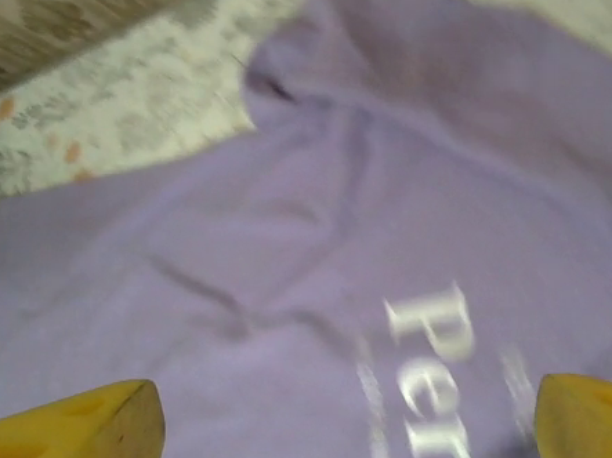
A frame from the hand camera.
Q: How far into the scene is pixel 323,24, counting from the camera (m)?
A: 0.396
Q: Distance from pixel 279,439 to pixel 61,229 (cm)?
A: 28.6
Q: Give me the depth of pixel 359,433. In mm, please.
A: 320
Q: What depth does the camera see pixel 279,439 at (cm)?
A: 34.5
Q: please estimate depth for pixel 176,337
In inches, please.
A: 15.9
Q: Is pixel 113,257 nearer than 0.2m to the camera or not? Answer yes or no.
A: no
